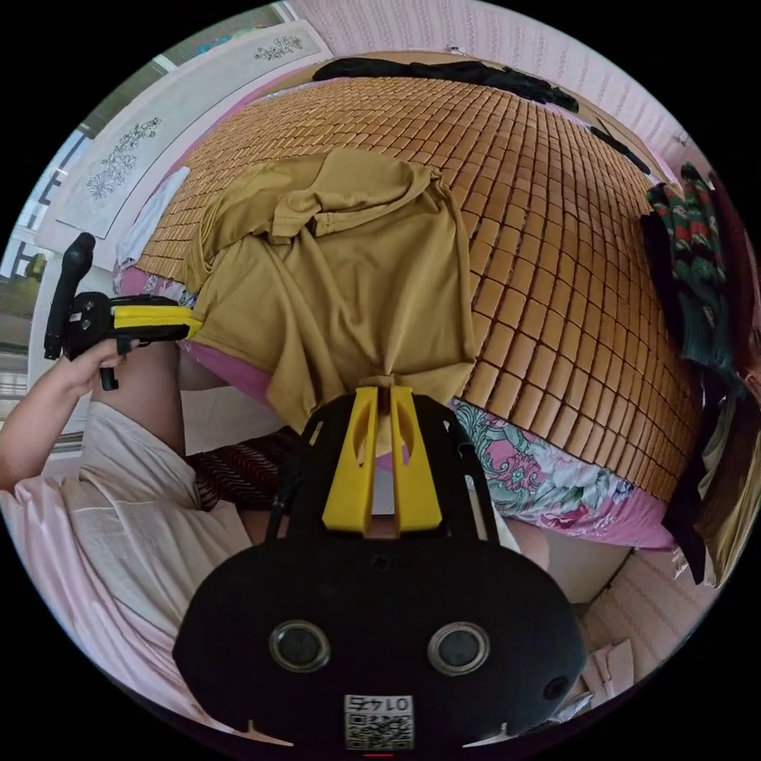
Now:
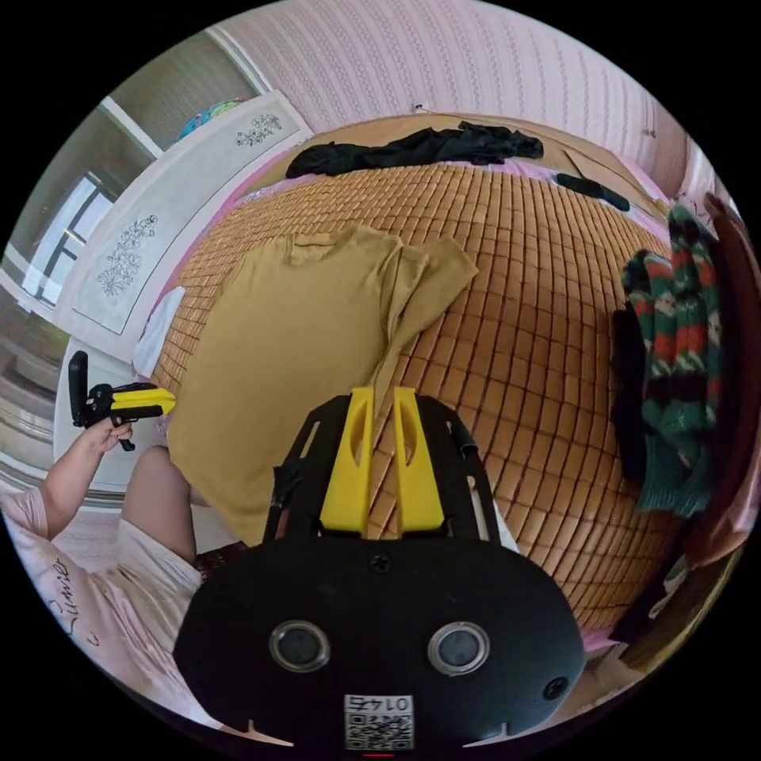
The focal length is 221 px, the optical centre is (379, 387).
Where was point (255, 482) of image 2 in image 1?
[295, 294]
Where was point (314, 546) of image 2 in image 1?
on the gripper
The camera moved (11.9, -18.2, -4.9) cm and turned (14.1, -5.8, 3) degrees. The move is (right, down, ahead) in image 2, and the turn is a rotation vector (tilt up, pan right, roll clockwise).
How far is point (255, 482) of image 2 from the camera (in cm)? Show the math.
Same point in image 1: (295, 294)
Lens distortion: too large to triangulate
Depth ≈ 28.9 cm
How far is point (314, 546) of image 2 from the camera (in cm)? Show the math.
Same point in image 1: it moves with the camera, so can't triangulate
Depth ≈ 4.6 cm
